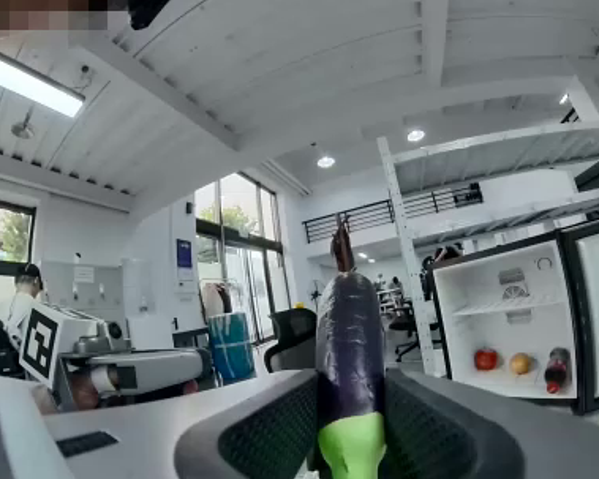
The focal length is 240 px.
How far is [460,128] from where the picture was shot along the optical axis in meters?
4.36

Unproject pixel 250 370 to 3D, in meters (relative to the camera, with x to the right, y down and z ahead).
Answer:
(-0.721, 1.764, 3.044)

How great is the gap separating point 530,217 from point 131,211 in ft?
13.66

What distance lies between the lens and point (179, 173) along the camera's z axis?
2.67m

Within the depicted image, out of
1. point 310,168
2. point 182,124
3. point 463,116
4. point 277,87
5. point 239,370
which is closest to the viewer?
point 277,87

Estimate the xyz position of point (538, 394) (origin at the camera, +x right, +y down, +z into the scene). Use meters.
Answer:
(0.608, 0.417, 0.358)

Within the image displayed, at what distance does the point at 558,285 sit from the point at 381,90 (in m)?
1.94

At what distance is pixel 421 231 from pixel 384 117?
4.383 ft

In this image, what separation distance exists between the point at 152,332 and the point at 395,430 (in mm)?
3163

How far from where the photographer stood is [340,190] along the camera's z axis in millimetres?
7110

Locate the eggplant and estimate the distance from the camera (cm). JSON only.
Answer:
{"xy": [351, 348], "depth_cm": 10.5}

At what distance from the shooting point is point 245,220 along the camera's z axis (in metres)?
5.78

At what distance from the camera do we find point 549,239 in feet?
1.23

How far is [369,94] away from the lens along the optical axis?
1.81 meters

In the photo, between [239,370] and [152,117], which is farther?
[239,370]

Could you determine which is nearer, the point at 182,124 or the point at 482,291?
the point at 482,291

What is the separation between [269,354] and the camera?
96.5 centimetres

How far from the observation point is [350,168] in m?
6.46
